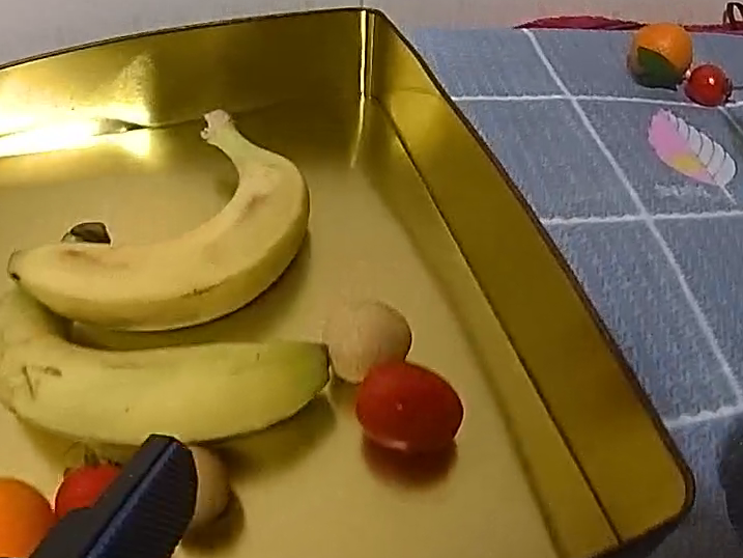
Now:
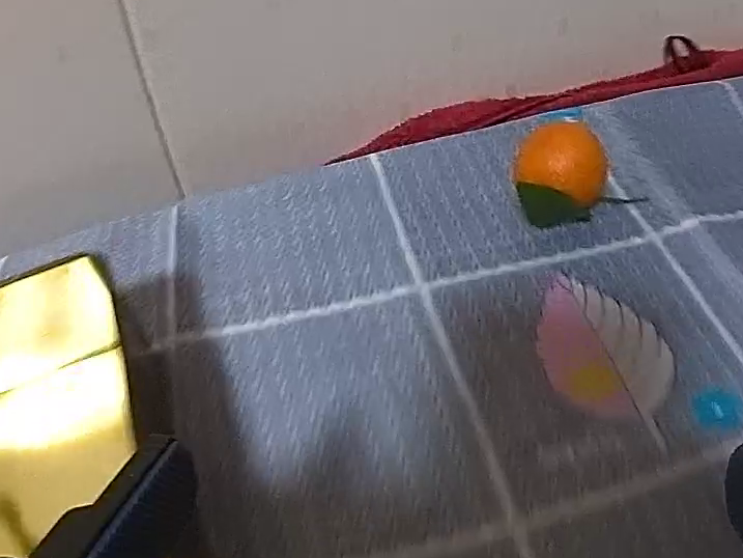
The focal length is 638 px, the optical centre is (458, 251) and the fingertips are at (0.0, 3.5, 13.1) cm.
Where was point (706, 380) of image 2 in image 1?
out of view
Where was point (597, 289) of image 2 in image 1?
[685, 121]
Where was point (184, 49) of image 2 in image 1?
out of view
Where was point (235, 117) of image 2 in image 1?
out of view
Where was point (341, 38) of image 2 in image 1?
out of view
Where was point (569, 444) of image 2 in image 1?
[675, 187]
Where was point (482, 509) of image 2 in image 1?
[624, 206]
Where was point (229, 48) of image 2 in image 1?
out of view
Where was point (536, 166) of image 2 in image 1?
[650, 41]
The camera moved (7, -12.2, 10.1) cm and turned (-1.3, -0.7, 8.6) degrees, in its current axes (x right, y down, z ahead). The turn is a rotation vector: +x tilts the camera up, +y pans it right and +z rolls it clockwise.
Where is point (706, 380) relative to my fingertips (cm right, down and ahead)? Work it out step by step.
In image 1: out of view, so can't triangulate
Depth ≈ 22.4 cm
Right of the camera ≈ 9.3 cm
Down from the camera ≈ 4.9 cm
Offset = (right, down, depth) - fingertips = (9.3, 4.9, 22.4) - (0.0, 3.5, 13.1) = (9.3, 1.4, 9.3) cm
Between the fingers? no
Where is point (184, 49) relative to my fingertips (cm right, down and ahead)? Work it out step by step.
In image 1: out of view, so can't triangulate
Depth ≈ 28.5 cm
Right of the camera ≈ -13.6 cm
Down from the camera ≈ -10.0 cm
Offset = (right, down, depth) - fingertips = (-13.6, -10.0, 28.5) - (0.0, 3.5, 13.1) = (-13.6, -13.5, 15.4) cm
Between the fingers? no
